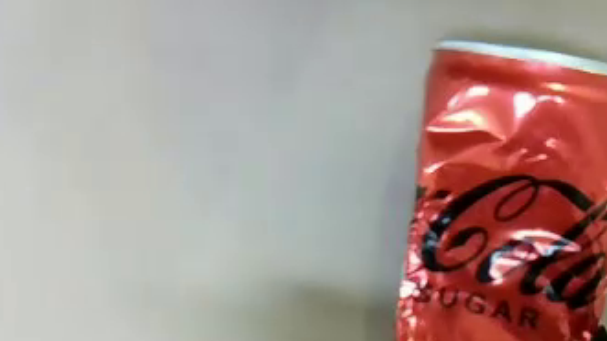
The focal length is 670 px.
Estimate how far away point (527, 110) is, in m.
0.126
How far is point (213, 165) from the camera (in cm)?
18.5
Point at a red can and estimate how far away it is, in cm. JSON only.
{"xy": [529, 145], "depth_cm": 12.7}
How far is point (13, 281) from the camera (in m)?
0.199
